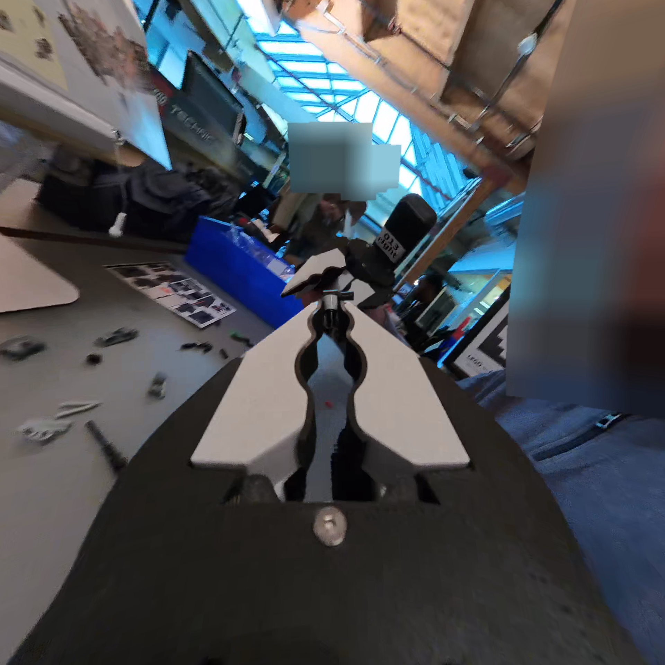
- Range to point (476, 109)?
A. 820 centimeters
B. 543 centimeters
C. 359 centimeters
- C. 359 centimeters
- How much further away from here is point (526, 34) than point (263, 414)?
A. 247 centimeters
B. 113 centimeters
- A. 247 centimeters
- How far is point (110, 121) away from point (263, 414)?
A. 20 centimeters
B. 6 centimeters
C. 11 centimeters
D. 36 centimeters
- D. 36 centimeters
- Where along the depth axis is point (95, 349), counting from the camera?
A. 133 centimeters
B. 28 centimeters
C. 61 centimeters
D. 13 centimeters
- B. 28 centimeters
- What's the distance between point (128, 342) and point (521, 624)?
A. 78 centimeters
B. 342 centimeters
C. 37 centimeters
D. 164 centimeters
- C. 37 centimeters
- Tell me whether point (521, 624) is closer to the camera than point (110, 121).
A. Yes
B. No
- A. Yes
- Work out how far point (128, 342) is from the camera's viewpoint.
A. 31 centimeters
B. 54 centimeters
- A. 31 centimeters
